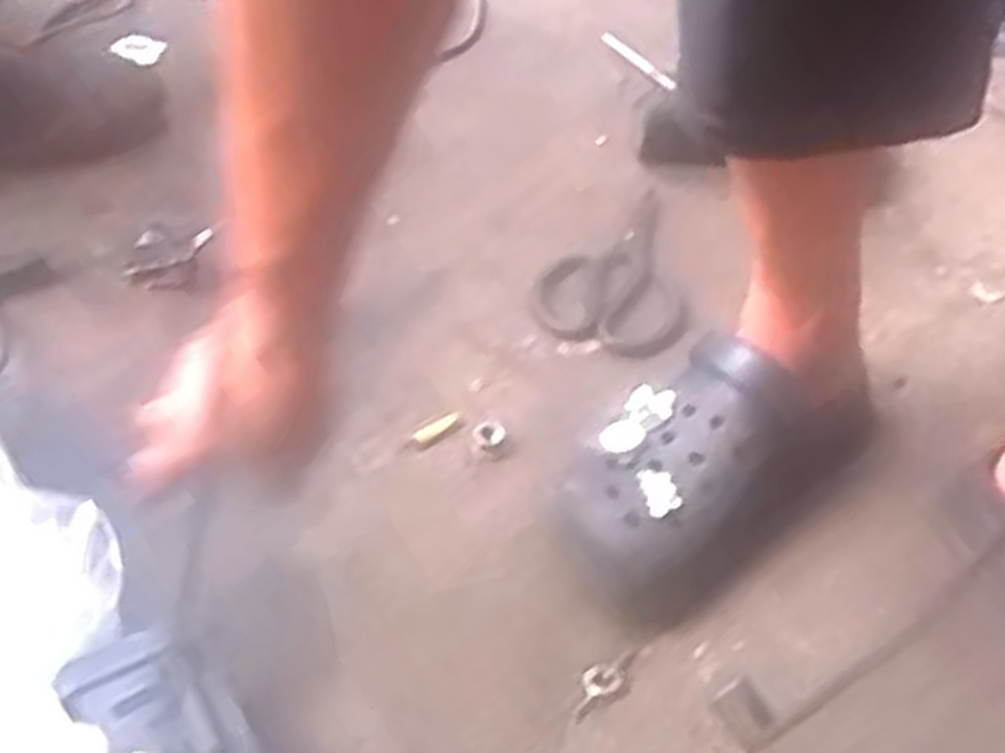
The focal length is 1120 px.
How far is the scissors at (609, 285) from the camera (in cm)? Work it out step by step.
Edge pixels: (530, 309), (660, 213)
Real size parallel to the image plane ≈ 11.9 cm
Apparent size = √((660 - 530)² + (309 - 213)²) = 162 px
Depth = focal length × real size / apparent size = 1120 × 11.9 / 162 = 82.3 cm
